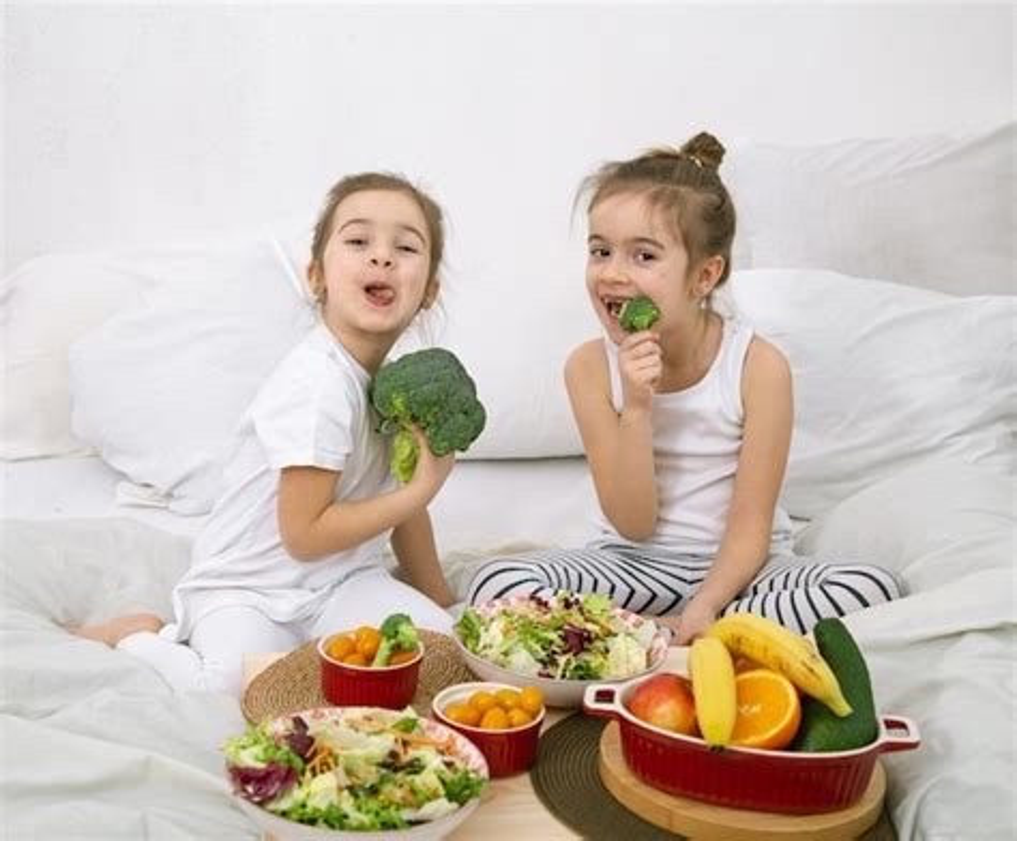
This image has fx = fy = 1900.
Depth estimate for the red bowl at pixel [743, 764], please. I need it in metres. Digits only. 1.78
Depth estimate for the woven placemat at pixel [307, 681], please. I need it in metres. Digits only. 2.10
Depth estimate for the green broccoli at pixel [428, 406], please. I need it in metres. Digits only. 2.34
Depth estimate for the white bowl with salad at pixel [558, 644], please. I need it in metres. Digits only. 2.04
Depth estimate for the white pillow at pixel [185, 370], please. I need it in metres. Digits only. 3.06
